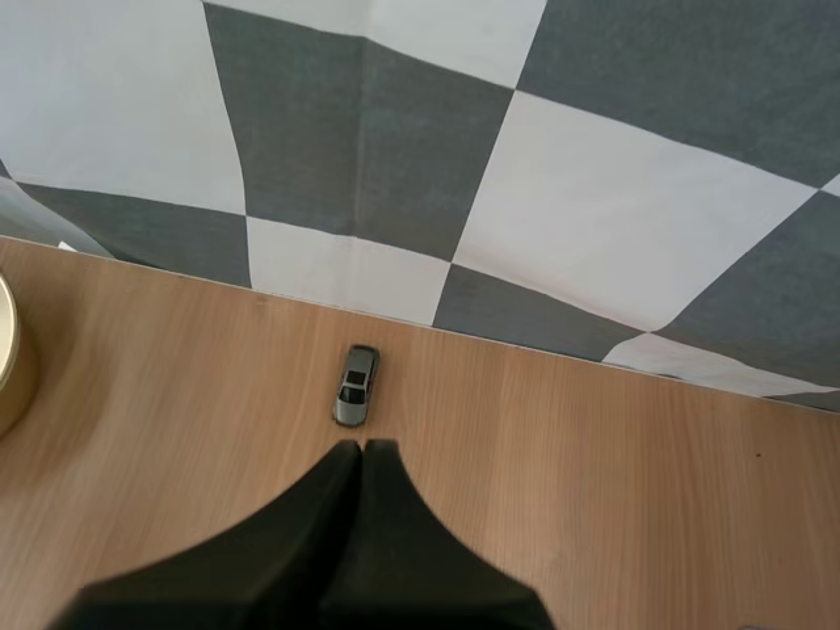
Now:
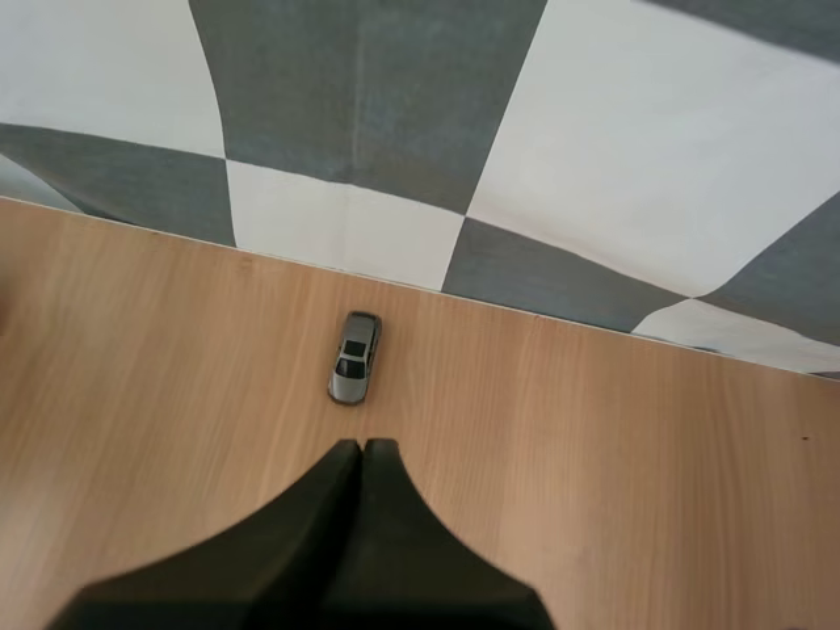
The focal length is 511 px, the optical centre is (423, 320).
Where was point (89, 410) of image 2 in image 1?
[124, 432]
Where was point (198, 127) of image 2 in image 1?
[223, 190]
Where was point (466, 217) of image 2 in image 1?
[452, 264]
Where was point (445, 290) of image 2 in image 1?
[436, 325]
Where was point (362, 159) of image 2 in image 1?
[363, 217]
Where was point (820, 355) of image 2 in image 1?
[764, 381]
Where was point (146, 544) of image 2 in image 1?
[173, 550]
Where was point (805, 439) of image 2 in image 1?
[758, 456]
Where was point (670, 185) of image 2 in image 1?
[617, 241]
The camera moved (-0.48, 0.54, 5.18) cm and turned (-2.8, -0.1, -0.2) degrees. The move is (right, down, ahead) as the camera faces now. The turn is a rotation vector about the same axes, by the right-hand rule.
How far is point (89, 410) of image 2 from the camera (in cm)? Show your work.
Same point in image 1: (124, 432)
Lens distortion: small
With the camera's turn undone = (124, 432) rotated by (2.8, 0.1, 0.2) degrees = (128, 405)
Shift in x = 128 − 89 = 39 px
Pixels from centre = 128 − 423 = -295 px
Depth = (focal length × move right − pixels from centre × move ahead) / shift = (511 × (-0.48) − (-295) × 5.18) / 39 = (-245.28 − (-1528.1)) / 39 = 1282.82 / 39 = 32.9 cm
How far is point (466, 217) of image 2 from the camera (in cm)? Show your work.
Same point in image 1: (452, 264)
Lens distortion: small
With the camera's turn undone = (452, 264) rotated by (2.8, 0.1, 0.2) degrees = (453, 239)
Shift in y = 239 − 217 = 22 px
Pixels from centre = 239 − 320 = -81 px
Depth = (focal length × move down − pixels from centre × move ahead) / shift = (511 × 0.54 − (-81) × 5.18) / 22 = (275.94 − (-419.58)) / 22 = 695.52 / 22 = 31.6 cm
